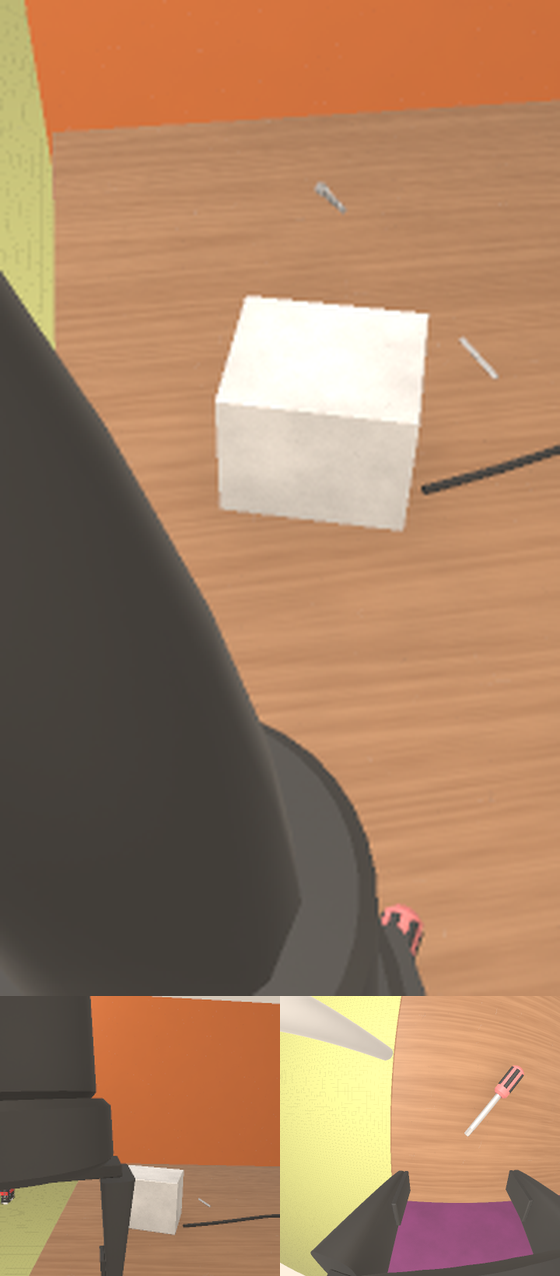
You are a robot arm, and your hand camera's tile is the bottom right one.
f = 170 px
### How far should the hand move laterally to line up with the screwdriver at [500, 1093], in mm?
From here, 51 millimetres right.

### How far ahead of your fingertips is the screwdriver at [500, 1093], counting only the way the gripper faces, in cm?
That'd be 8.8 centimetres.

